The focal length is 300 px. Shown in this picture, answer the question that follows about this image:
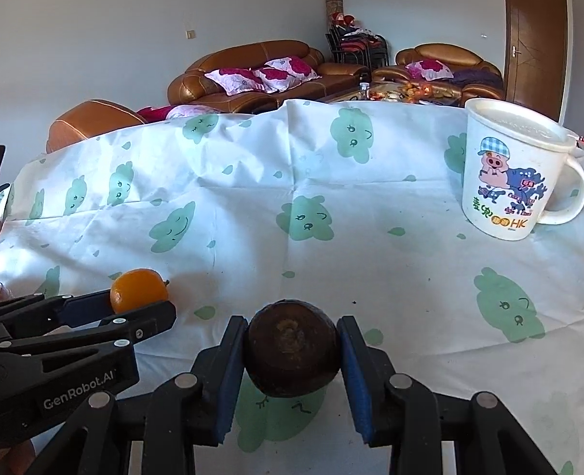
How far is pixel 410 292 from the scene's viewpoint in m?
0.174

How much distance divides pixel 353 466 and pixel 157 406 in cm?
9.1

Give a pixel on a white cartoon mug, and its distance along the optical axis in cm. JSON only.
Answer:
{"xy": [513, 176], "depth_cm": 16.5}

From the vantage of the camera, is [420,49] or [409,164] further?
[420,49]

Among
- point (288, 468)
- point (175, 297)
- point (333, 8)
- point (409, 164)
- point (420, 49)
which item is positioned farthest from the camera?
point (333, 8)

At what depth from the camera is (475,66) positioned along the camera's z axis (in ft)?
8.286

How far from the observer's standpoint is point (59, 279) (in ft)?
0.708

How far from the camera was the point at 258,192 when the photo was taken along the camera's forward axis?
11.21 inches

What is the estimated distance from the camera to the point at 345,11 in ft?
11.280

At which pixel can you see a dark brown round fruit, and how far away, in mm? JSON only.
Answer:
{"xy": [292, 355], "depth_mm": 101}

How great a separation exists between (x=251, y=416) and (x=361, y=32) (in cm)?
427.4

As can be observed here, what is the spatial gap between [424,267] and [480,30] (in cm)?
420.2

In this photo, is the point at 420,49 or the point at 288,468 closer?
the point at 288,468

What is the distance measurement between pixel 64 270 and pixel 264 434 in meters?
0.246

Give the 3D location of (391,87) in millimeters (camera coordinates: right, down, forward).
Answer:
(766, -1166, 1990)

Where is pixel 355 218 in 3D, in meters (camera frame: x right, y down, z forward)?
(0.052, -0.015, 0.238)

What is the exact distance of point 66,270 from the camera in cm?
22.5

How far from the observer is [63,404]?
0.065 metres

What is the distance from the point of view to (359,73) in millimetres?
2978
